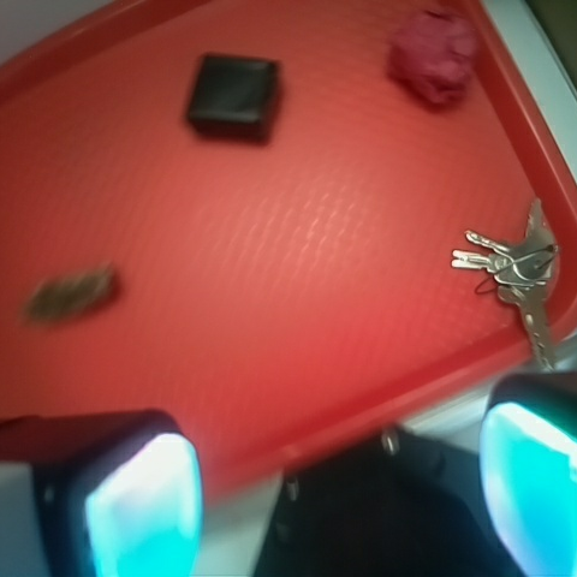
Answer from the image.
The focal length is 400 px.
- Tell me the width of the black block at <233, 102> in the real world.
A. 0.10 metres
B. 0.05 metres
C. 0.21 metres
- B
